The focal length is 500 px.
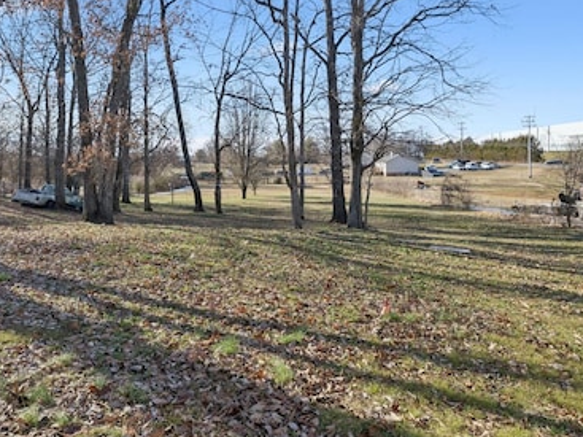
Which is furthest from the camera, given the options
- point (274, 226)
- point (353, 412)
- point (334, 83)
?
point (274, 226)

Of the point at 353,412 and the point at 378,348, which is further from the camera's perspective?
the point at 378,348

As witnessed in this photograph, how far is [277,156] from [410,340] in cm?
4502

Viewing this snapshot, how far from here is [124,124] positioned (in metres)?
15.6

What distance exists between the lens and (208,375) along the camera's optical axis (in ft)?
15.3

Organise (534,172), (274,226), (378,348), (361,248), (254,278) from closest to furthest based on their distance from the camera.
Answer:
1. (378,348)
2. (254,278)
3. (361,248)
4. (274,226)
5. (534,172)

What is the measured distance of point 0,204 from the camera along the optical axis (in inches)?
921

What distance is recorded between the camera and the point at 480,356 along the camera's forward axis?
18.1ft

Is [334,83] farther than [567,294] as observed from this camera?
Yes

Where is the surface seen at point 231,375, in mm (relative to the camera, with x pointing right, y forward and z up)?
(-563, 4676, -1422)

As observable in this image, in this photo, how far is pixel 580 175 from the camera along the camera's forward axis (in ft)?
92.8

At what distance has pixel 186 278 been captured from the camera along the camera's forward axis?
7984mm

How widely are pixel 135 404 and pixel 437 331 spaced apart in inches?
147

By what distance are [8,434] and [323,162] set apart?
33982 mm

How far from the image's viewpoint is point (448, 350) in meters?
5.65

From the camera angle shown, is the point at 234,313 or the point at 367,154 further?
the point at 367,154

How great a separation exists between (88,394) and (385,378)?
8.57 ft

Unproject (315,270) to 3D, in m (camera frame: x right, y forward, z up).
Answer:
(0.42, 9.20, -0.93)

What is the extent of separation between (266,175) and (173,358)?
54657 mm

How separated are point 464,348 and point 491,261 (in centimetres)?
721

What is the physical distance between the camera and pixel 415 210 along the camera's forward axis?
36091 millimetres

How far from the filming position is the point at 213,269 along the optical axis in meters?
8.73

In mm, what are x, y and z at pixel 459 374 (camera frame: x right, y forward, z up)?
(1612, 5020, -1479)
